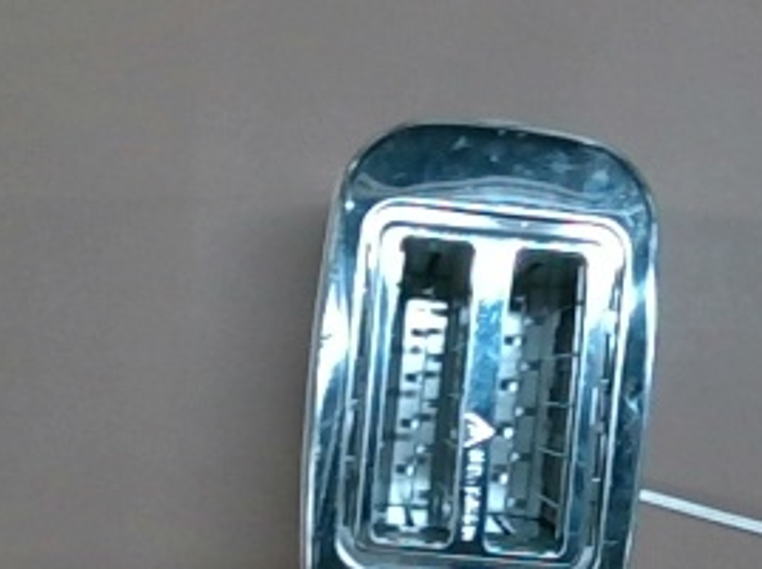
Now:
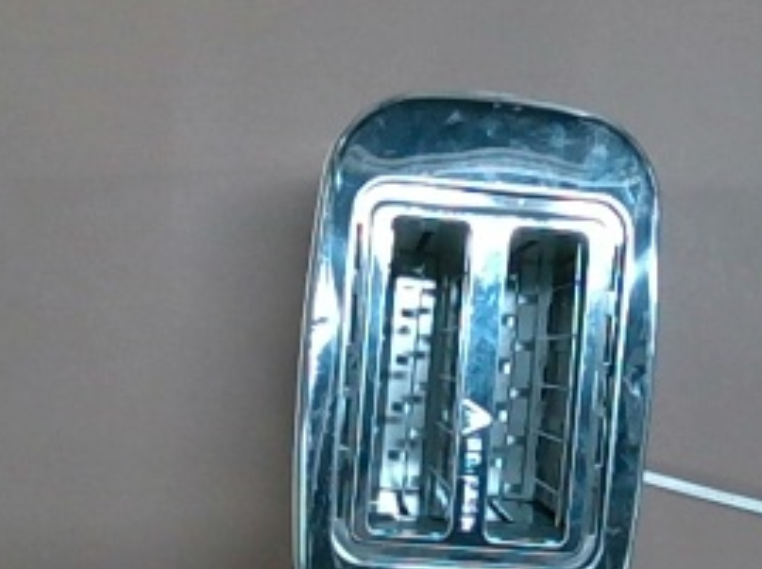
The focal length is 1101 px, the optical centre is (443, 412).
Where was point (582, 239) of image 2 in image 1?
[583, 261]
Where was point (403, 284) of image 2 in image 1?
[414, 305]
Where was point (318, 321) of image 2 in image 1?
[327, 337]
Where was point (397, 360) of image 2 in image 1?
[407, 378]
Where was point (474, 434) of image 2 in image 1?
[475, 447]
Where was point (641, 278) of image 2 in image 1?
[639, 299]
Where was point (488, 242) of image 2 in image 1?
[492, 262]
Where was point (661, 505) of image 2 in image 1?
[664, 524]
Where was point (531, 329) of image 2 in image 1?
[538, 350]
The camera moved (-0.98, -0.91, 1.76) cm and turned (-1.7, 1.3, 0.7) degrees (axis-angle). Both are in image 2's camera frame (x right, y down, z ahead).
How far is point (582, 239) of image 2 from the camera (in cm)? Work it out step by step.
Match in image 1: (583, 261)
Lens distortion: small
Without the rotation = (583, 261) rotated by (1.7, -1.3, -0.7) degrees = (556, 226)
Parallax in x = 556 - 582 = -26 px
Pixels from centre = 556 - 443 = 113 px
Depth = (focal length × move right - pixels from centre × move ahead) / parallax = (1101 × (-0.98) - 113 × 1.76) / (-26) = (-1078.98 - 198.88) / (-26) = -1277.86 / (-26) = 49.1 cm
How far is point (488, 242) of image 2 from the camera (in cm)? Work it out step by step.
Match in image 1: (492, 262)
Lens distortion: small
Without the rotation = (492, 262) rotated by (1.7, -1.3, -0.7) degrees = (465, 228)
Parallax in x = 465 - 488 = -23 px
Pixels from centre = 465 - 443 = 22 px
Depth = (focal length × move right - pixels from centre × move ahead) / parallax = (1101 × (-0.98) - 22 × 1.76) / (-23) = (-1078.98 - 38.72) / (-23) = -1117.7 / (-23) = 48.6 cm
